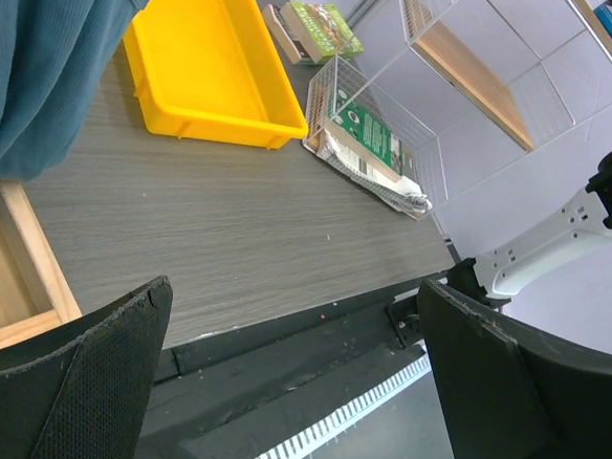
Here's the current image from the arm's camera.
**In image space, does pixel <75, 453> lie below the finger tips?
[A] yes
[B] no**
[A] yes

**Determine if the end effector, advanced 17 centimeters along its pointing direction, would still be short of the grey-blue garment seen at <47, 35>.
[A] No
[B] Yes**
[A] No

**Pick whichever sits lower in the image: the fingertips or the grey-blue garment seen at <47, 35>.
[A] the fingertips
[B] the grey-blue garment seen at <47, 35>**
[A] the fingertips

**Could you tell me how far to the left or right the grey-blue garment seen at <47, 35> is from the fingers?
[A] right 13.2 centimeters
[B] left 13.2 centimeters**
[B] left 13.2 centimeters

